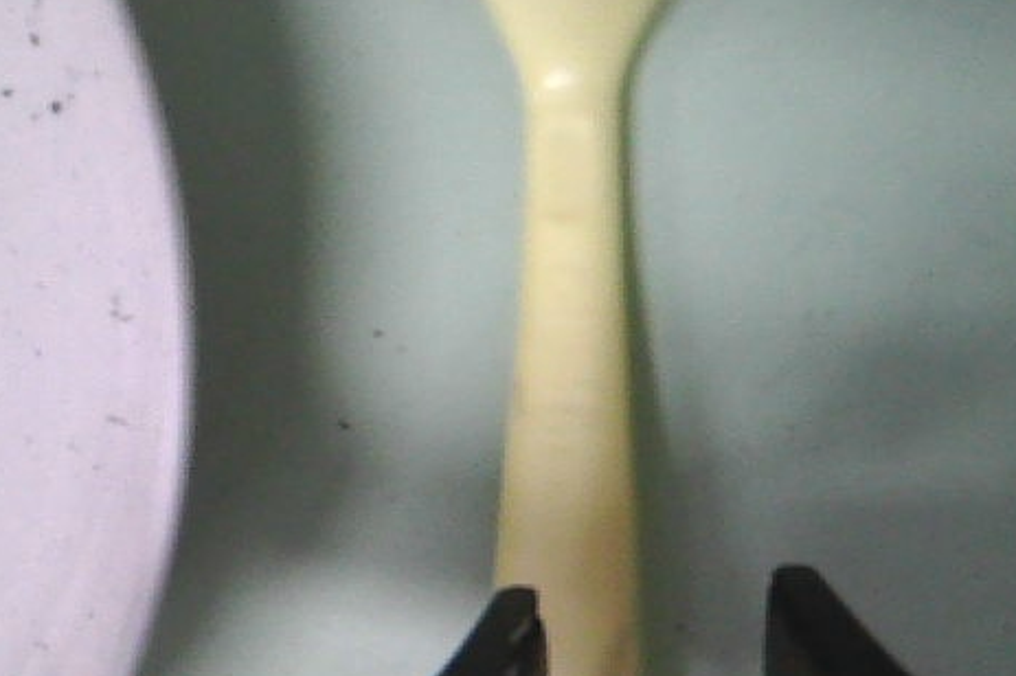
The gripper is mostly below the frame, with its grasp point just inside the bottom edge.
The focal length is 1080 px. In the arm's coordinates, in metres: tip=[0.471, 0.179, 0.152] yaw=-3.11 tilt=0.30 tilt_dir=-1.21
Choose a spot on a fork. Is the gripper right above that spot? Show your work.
Fork: at (569, 367)
Going straight down, the gripper lands at: (693, 585)
Error right in the picture ≈ -0.015 m
Error up in the picture ≈ 0.030 m
Picture right, in the arm's axes = (cos(yaw), sin(yaw)) = (cos(-3.11), sin(-3.11)) = (-1.000, -0.032)
Picture up, in the arm's axes = (-sin(yaw), cos(yaw)) = (0.032, -1.000)
Move = error right × picture right + error up × picture up = -0.015 × (-1.000, -0.032) + 0.030 × (0.032, -1.000) = (0.016, -0.030) m
Goal = tip + move = (0.471, 0.179) + (0.016, -0.030) = (0.487, 0.149) m
Distance to move = √(0.016² + (-0.030)²) = 0.034 m
Lined up (within 0.02 m)? 0.034 ≥ 0.02, so no
